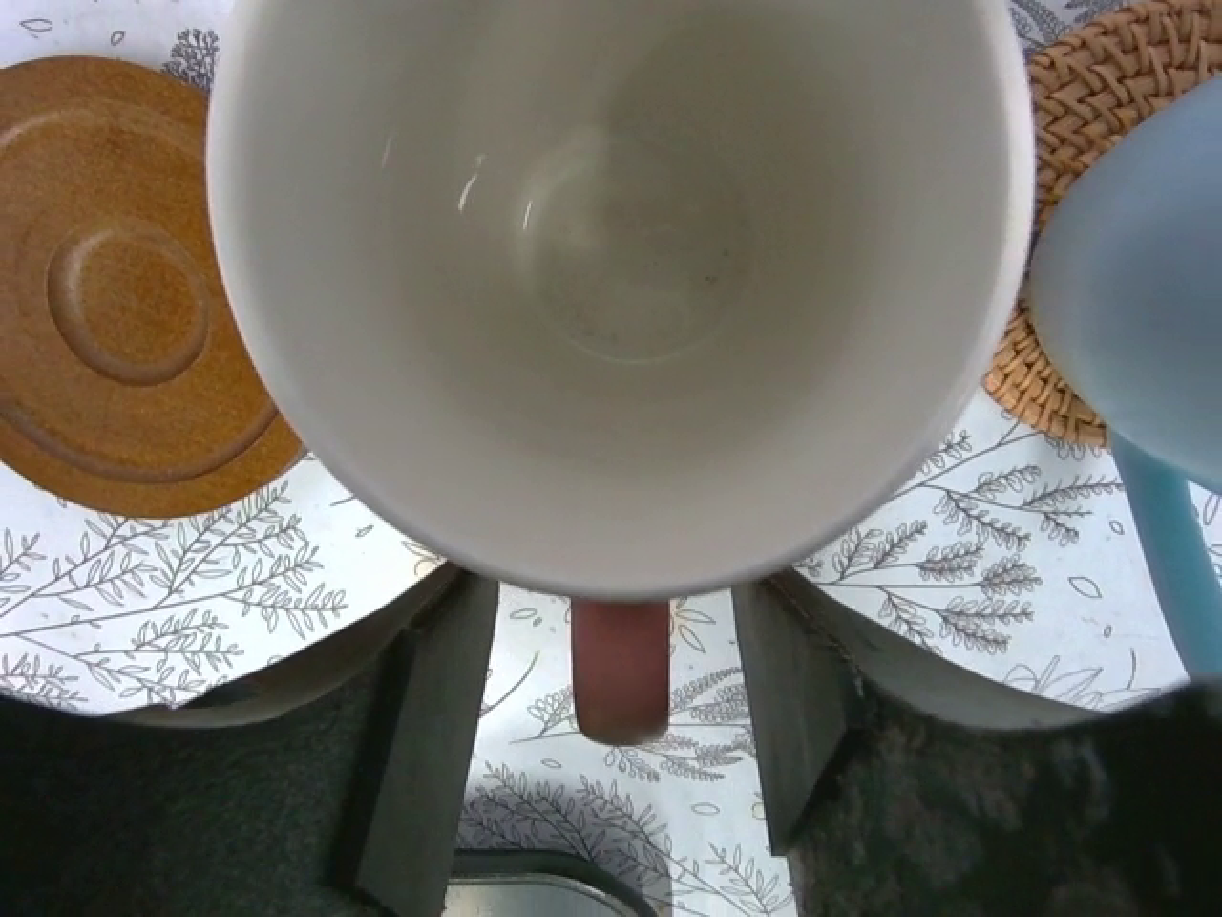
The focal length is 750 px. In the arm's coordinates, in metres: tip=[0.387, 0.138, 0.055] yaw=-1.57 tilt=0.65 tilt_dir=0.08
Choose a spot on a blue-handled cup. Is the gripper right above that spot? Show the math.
Blue-handled cup: at (1146, 268)
Where the gripper would land: (614, 560)
Error right in the image: about 0.087 m
Error up in the image: about 0.055 m
Image right, in the arm's axes = (cos(yaw), sin(yaw)) = (cos(-1.57), sin(-1.57)) = (0.001, -1.000)
Image up, in the arm's axes = (-sin(yaw), cos(yaw)) = (1.000, 0.001)
Move = error right * image right + error up * image up = 0.087 * (0.001, -1.000) + 0.055 * (1.000, 0.001) = (0.055, -0.087) m
Target = tip + move = (0.387, 0.138) + (0.055, -0.087) = (0.442, 0.051) m
Distance to move = sqrt(0.055^2 + (-0.087)^2) = 0.103 m
Lined up (within 0.02 m)? 0.103 >= 0.02, so no
